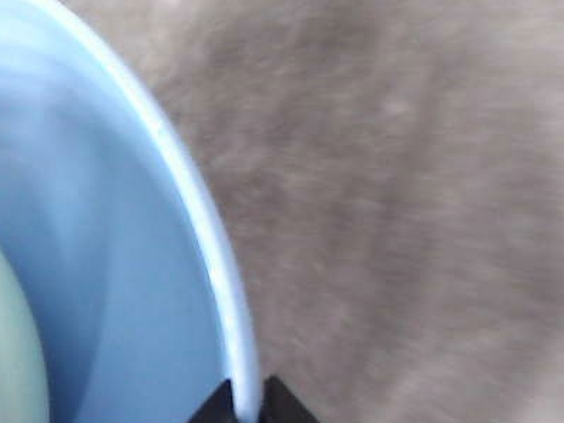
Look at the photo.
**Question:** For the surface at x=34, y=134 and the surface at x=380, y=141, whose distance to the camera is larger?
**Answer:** surface at x=380, y=141

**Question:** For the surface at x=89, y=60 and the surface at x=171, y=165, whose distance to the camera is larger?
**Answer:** surface at x=89, y=60

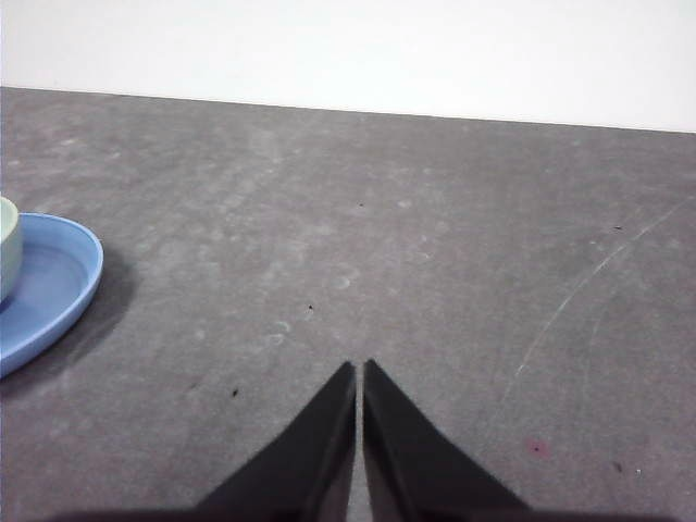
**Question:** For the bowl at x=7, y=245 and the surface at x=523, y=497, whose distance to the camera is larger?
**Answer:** bowl at x=7, y=245

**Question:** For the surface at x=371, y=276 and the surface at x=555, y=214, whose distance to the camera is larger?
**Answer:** surface at x=555, y=214

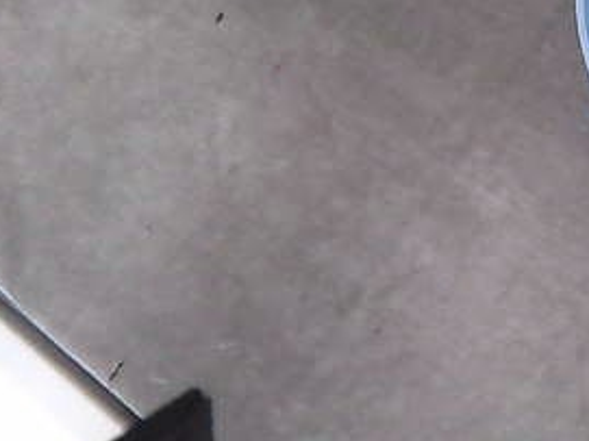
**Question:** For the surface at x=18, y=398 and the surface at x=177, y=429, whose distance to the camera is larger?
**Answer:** surface at x=18, y=398

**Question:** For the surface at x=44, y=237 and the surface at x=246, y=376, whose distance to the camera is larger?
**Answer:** surface at x=44, y=237

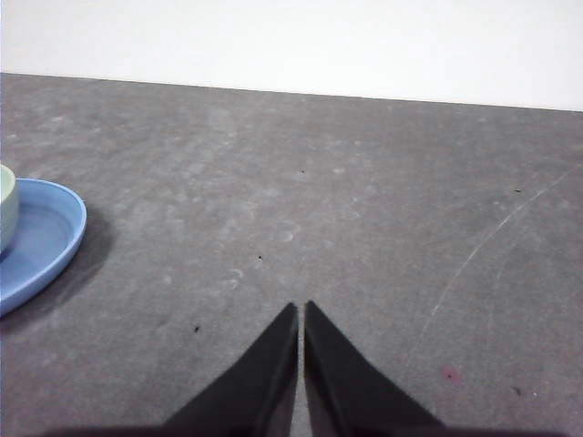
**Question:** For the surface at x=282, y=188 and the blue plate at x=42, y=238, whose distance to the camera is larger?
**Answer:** surface at x=282, y=188

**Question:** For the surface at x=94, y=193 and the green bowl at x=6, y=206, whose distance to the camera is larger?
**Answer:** surface at x=94, y=193

